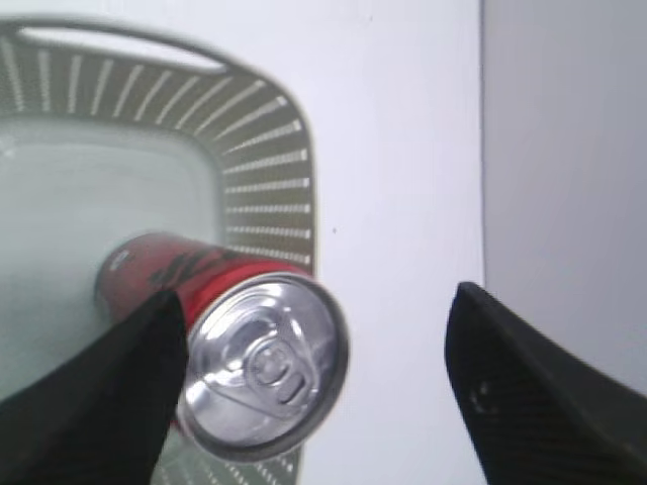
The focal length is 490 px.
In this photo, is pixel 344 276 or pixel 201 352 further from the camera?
pixel 344 276

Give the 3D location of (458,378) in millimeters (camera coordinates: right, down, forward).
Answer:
(31, 36, 116)

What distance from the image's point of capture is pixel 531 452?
83 millimetres

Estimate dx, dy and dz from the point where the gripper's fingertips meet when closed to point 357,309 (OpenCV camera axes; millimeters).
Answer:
(21, 27, 185)

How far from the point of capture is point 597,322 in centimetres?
32.9

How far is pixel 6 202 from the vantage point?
197mm

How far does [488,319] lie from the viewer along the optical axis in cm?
10.0

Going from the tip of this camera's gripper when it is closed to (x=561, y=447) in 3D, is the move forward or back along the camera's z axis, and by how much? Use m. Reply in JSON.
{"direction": "back", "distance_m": 0.048}

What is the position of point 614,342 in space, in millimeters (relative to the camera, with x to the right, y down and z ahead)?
(186, 76, 323)

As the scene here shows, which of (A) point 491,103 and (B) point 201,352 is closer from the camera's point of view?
(B) point 201,352

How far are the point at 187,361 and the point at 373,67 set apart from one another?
234 millimetres

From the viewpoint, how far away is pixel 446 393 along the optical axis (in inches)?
13.49

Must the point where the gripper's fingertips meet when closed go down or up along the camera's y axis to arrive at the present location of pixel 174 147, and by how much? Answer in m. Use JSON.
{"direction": "up", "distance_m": 0.060}

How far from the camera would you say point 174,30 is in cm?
24.2

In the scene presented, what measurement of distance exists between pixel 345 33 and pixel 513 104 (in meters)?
0.131

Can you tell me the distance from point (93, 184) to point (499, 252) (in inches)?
11.00

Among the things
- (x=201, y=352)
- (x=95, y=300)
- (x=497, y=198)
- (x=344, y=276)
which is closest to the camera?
(x=201, y=352)

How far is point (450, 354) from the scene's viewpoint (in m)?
0.122

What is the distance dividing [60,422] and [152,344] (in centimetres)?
2.9

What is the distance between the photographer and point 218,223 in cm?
24.0

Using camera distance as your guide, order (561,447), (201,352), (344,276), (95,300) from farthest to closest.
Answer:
(344,276)
(95,300)
(201,352)
(561,447)

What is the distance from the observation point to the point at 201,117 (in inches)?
8.43

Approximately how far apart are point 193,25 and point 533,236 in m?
0.259

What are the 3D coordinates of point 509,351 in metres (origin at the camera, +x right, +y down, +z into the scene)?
(0.033, 0.023, 0.091)

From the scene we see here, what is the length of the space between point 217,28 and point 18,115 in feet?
0.366

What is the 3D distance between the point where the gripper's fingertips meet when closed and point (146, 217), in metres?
0.134
